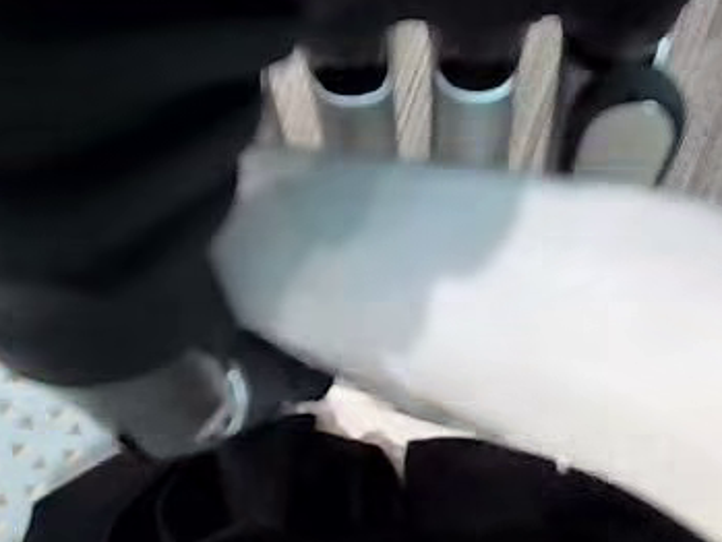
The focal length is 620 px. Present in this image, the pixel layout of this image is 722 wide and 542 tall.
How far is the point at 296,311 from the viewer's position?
10.0 centimetres

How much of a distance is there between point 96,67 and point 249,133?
0.019m

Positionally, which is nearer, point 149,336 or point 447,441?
point 149,336

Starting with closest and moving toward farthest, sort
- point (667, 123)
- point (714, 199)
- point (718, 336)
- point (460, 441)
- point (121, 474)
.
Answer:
point (718, 336)
point (667, 123)
point (460, 441)
point (121, 474)
point (714, 199)

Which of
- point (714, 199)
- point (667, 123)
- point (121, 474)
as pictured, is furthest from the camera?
point (714, 199)

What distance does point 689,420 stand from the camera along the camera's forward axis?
82 millimetres

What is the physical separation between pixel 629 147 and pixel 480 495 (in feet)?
0.273

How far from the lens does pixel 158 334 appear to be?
8.5 centimetres

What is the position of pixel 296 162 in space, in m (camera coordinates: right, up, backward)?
(-0.009, 0.016, -0.095)

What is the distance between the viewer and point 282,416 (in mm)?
133

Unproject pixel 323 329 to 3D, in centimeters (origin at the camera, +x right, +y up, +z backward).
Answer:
(-0.5, -0.9, -10.1)

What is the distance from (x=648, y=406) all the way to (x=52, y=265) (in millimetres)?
75

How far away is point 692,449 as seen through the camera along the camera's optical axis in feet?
0.274

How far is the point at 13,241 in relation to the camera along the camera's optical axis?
6.3cm

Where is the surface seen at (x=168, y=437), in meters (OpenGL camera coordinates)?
(-0.030, -0.027, -0.106)

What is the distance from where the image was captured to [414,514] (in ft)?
0.457

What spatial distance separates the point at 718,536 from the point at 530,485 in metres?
0.049

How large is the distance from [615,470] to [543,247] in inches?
1.58

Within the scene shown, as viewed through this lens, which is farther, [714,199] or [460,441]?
[714,199]

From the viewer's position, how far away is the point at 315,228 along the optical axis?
0.305ft

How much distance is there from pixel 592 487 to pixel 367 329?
7.2cm

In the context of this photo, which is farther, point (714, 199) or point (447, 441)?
point (714, 199)

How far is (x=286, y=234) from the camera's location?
9.4 cm
